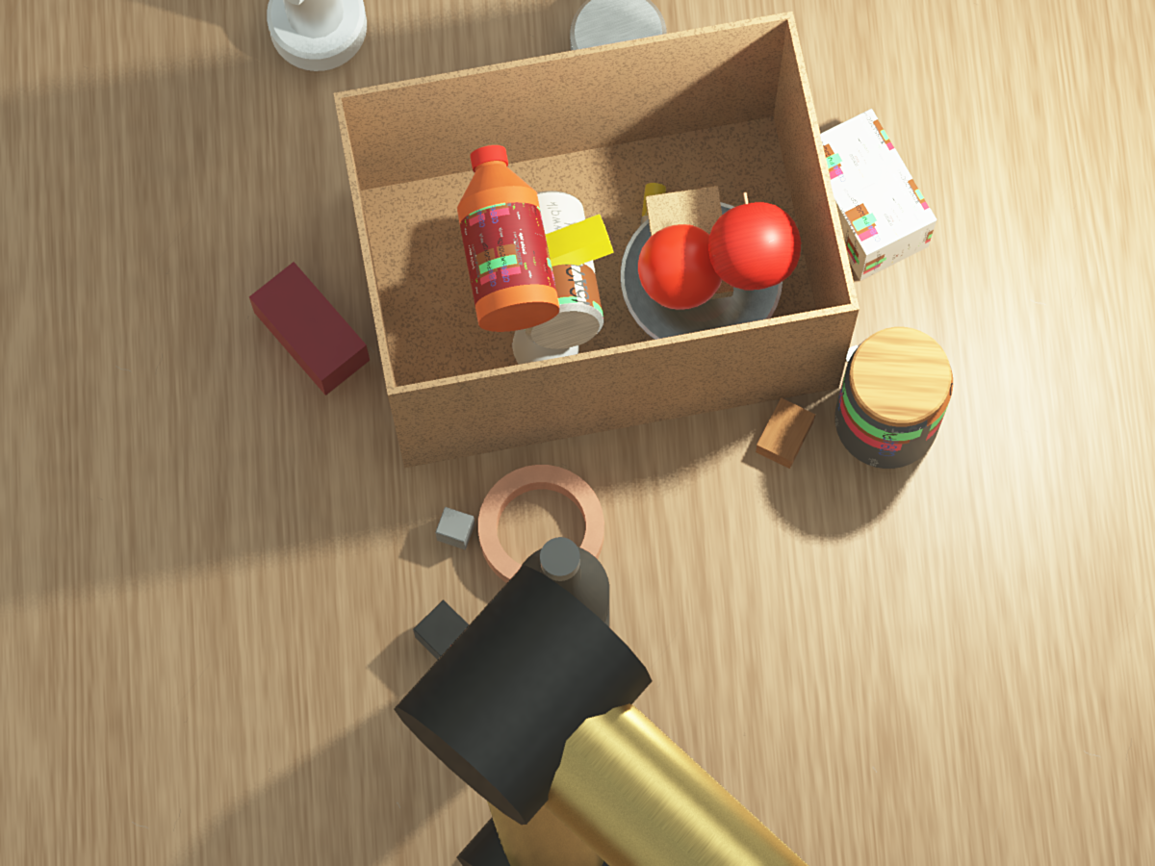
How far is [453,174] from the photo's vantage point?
276.5cm

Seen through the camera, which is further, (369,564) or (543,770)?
(369,564)

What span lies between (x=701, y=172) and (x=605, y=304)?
0.484 ft

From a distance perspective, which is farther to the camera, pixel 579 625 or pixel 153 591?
pixel 153 591

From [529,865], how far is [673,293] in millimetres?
539

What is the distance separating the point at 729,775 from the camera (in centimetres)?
262.2

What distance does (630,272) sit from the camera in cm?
270.5

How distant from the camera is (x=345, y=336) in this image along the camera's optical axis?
268.2 centimetres

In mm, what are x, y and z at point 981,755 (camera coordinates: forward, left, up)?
(2625, -336, -269)

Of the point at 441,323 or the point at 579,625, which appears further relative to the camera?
the point at 441,323

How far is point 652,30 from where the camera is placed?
9.077 ft

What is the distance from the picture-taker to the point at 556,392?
8.413ft

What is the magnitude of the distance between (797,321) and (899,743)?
38.1 cm

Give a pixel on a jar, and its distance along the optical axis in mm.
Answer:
(893, 397), 2568 mm

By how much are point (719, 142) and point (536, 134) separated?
0.561ft

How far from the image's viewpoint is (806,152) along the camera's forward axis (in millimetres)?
2607

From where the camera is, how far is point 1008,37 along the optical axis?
9.188 ft

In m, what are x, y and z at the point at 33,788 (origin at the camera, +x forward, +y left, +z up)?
(2.623, 0.453, -0.296)
